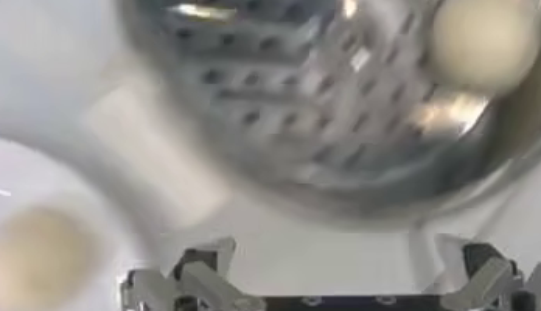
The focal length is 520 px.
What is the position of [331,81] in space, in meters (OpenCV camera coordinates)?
(0.039, -0.047, 0.323)

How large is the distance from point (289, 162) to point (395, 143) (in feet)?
0.248

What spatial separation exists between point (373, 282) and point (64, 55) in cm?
35.4

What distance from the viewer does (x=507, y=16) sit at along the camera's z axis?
11.89 inches

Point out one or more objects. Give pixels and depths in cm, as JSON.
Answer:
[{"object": "baozi", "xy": [487, 38], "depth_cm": 30.3}, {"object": "steamer", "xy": [280, 22], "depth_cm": 30.6}]

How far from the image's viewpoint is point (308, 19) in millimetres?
311

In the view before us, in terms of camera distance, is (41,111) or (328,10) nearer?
(328,10)

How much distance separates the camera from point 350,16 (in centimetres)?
31.7

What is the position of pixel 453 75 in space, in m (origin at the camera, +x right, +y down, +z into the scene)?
(0.118, -0.052, 0.322)

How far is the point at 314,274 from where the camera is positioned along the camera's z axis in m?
0.505

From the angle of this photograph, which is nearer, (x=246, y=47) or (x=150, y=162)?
(x=246, y=47)

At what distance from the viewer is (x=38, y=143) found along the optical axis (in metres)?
0.421

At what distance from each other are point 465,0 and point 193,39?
0.171 meters

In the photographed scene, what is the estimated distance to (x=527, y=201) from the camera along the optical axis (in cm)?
50.6

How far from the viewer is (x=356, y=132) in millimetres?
334

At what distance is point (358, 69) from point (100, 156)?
0.230 metres

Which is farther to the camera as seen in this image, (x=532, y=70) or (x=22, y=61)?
(x=22, y=61)

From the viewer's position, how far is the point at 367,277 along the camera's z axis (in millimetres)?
521
